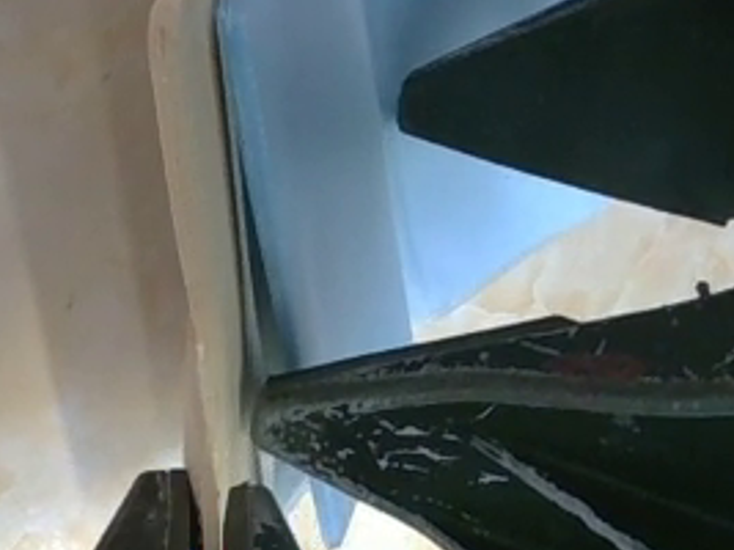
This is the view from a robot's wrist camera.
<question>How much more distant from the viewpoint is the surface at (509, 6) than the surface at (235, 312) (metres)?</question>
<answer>0.077 meters</answer>
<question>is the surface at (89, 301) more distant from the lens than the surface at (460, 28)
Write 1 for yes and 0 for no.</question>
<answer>0</answer>
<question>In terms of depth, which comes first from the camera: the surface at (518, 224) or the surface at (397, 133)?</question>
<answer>the surface at (397, 133)</answer>
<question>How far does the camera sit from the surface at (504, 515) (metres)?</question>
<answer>0.164 meters</answer>
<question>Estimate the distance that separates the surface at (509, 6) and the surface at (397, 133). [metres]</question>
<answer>0.037 meters</answer>
